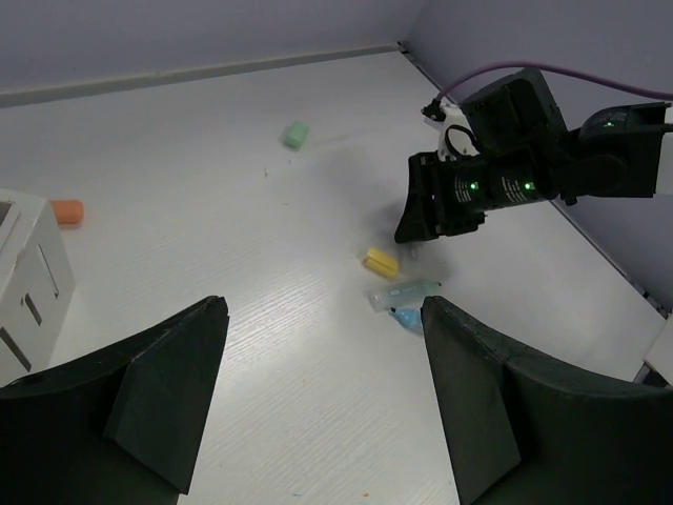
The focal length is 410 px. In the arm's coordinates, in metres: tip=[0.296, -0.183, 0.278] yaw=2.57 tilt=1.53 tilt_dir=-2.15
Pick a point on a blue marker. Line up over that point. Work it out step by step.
Blue marker: pixel (407, 318)
Where the gripper would land: (235, 453)
Error right in the picture ≈ 0.174 m
Error up in the picture ≈ 0.155 m
Picture right, in the arm's axes = (cos(yaw), sin(yaw)) = (cos(2.57), sin(2.57)) = (-0.841, 0.541)
Picture up, in the arm's axes = (-sin(yaw), cos(yaw)) = (-0.541, -0.841)
Move = error right × picture right + error up × picture up = 0.174 × (-0.841, 0.541) + 0.155 × (-0.541, -0.841) = (-0.230, -0.036) m
Goal = tip + move = (0.296, -0.183) + (-0.230, -0.036) = (0.066, -0.219) m
Length of the move = √((-0.230)² + (-0.036)²) = 0.233 m
Lined up before moving (within 0.02 m)? 0.233 ≥ 0.02, so no
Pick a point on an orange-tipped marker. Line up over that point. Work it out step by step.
Orange-tipped marker: pixel (68, 210)
Where the gripper would land: (235, 453)
Error right in the picture ≈ -0.194 m
Error up in the picture ≈ 0.201 m
Picture right, in the arm's axes = (cos(yaw), sin(yaw)) = (cos(2.57), sin(2.57)) = (-0.841, 0.541)
Picture up, in the arm's axes = (-sin(yaw), cos(yaw)) = (-0.541, -0.841)
Move = error right × picture right + error up × picture up = -0.194 × (-0.841, 0.541) + 0.201 × (-0.541, -0.841) = (0.054, -0.274) m
Goal = tip + move = (0.296, -0.183) + (0.054, -0.274) = (0.350, -0.457) m
Length of the move = √(0.054² + (-0.274)²) = 0.279 m
Lined up before moving (within 0.02 m)? 0.279 ≥ 0.02, so no
